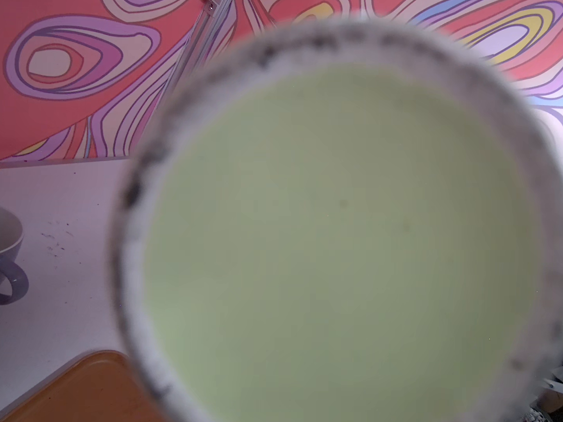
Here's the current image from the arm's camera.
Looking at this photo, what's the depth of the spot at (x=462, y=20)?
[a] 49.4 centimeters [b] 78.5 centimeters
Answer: a
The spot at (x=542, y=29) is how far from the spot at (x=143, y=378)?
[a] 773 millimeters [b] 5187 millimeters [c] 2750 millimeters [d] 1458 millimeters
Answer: a
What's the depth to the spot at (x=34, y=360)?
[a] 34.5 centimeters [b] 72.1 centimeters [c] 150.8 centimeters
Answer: a
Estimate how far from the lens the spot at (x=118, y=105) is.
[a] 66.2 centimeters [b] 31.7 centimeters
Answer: a
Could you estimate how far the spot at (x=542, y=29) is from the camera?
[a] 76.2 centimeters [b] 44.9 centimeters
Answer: b
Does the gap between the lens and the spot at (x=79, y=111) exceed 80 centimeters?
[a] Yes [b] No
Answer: b
